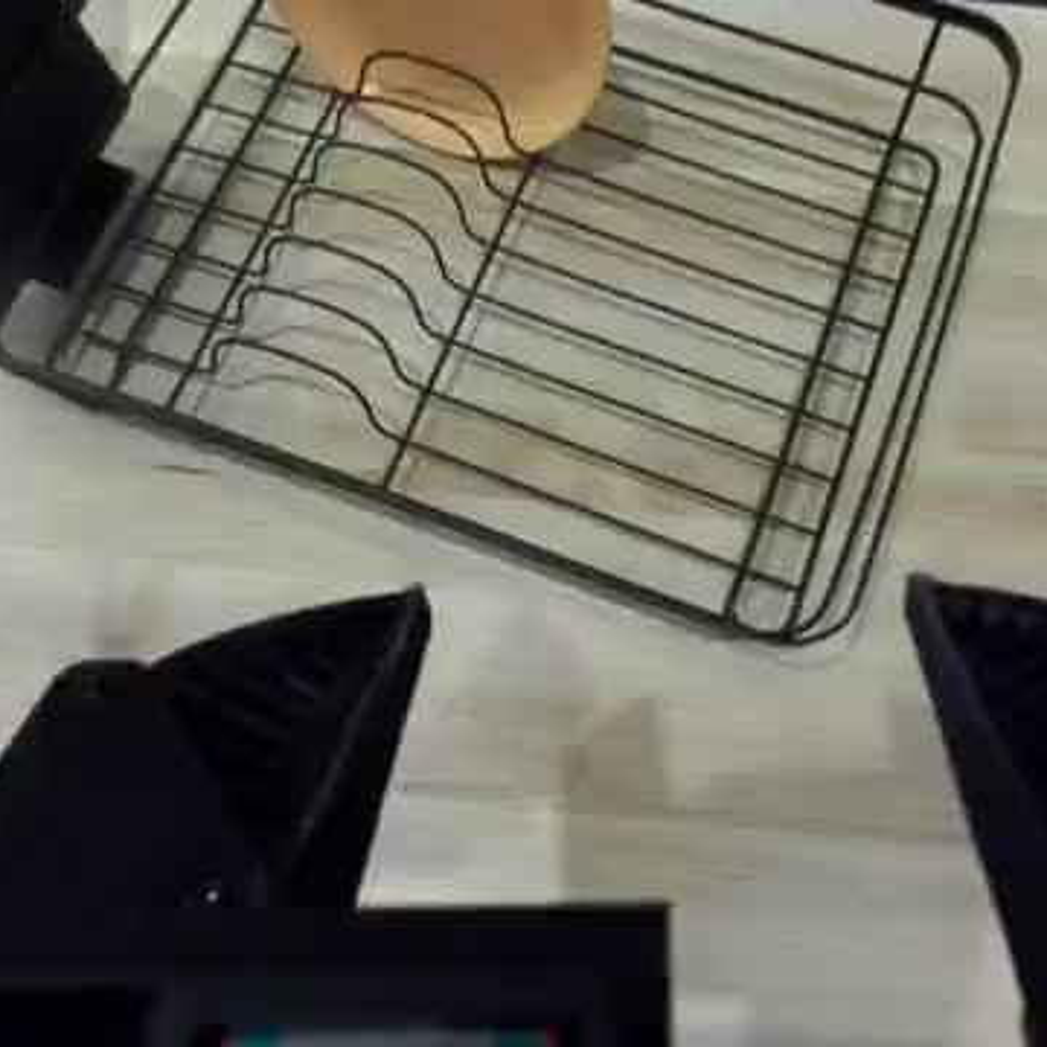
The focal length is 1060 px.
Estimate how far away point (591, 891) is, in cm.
45.2
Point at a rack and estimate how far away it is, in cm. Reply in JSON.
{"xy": [586, 347], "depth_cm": 52.4}
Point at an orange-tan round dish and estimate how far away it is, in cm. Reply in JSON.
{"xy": [402, 53], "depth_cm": 52.0}
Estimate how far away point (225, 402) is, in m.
0.511
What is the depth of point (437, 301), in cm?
52.8
